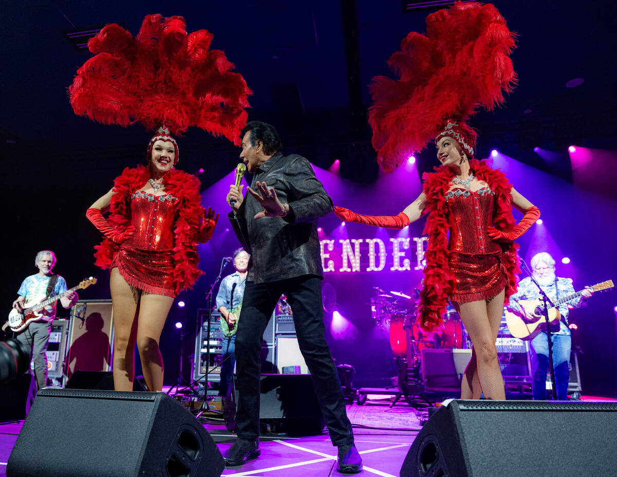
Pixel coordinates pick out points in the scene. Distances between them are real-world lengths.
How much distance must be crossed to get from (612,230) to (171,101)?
825 cm

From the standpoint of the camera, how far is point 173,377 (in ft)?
28.2

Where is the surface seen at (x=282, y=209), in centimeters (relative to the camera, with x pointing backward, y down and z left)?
(-201, -14, 13)

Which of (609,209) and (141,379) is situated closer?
(141,379)

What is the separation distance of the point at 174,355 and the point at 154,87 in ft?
22.5

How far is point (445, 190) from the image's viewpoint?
2.66 meters

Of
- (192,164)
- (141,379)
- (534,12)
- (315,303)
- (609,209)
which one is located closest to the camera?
(315,303)

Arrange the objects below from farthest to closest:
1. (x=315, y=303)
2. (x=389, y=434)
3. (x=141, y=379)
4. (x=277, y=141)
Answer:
1. (x=141, y=379)
2. (x=389, y=434)
3. (x=277, y=141)
4. (x=315, y=303)

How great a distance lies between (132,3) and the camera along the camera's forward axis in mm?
5320

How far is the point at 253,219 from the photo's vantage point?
239 centimetres

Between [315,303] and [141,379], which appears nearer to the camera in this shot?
[315,303]

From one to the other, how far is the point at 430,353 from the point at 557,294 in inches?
72.4

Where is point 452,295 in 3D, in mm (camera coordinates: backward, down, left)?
(-2445, 328, -831)

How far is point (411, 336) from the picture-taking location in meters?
6.91

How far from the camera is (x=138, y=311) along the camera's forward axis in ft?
8.36

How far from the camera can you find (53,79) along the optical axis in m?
6.80

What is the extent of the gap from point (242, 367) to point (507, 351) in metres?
5.52

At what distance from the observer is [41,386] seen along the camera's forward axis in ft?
18.9

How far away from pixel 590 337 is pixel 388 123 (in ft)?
22.3

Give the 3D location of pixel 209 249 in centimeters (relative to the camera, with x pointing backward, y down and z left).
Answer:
(-939, 25, 221)

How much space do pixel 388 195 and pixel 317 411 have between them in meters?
6.73

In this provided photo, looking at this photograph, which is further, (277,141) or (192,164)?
(192,164)

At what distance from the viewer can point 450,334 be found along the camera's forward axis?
6.62 m
